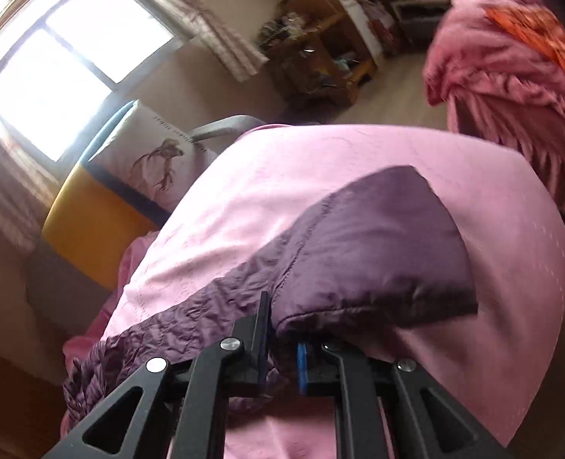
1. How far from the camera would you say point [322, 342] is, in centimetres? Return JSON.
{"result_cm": 8.0}
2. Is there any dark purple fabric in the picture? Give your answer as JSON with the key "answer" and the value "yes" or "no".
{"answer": "yes"}
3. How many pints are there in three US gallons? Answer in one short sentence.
There are 24 US pints in three US gallons.
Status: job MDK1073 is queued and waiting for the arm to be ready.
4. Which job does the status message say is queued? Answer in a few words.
Job MDK1073
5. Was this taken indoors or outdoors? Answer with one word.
Indoors
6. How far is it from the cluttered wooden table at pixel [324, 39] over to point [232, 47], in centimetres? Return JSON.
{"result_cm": 65.7}
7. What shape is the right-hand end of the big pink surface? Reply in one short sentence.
The right-hand end of the pink surface is rounded.
